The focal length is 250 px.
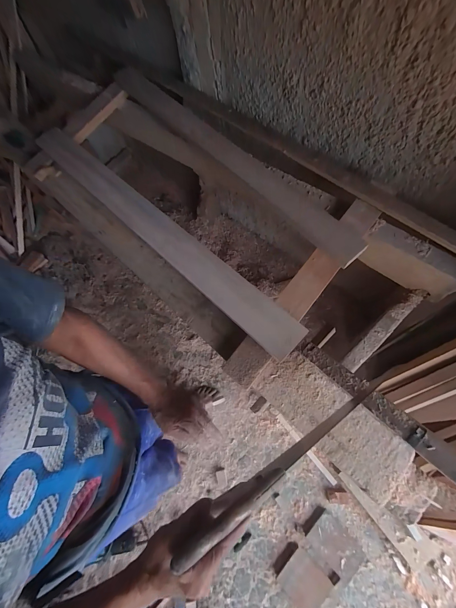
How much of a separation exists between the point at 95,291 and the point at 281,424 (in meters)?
1.298

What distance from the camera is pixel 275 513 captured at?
1060mm

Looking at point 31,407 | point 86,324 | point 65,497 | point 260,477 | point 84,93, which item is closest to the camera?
point 31,407

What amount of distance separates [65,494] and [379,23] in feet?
3.245

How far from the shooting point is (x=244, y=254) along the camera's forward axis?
4.944 feet

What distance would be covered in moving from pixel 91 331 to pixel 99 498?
0.252 m

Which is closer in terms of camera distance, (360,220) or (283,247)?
(360,220)

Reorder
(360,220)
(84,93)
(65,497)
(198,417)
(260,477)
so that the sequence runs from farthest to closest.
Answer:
(84,93)
(360,220)
(198,417)
(260,477)
(65,497)

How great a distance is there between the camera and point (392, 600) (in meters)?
0.923

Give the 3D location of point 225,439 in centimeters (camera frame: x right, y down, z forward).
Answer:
(-1.2, 64.8, 118.3)

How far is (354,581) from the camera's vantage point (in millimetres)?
960

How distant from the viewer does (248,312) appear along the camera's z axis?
618mm

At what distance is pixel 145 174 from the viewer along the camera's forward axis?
171.7 cm

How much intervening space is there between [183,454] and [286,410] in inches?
32.85

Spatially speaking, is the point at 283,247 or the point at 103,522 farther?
the point at 283,247

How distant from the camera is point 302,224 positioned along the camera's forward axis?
2.274 feet

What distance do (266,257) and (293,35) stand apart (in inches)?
36.49

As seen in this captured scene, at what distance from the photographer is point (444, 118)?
0.574m

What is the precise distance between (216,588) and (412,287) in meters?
1.355

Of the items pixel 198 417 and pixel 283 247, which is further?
pixel 283 247

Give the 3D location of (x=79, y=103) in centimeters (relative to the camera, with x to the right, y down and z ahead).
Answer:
(-69.9, -94.6, 116.2)

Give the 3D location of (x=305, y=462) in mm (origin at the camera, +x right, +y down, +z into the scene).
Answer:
(350, 716, 1117)

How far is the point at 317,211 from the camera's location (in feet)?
2.317
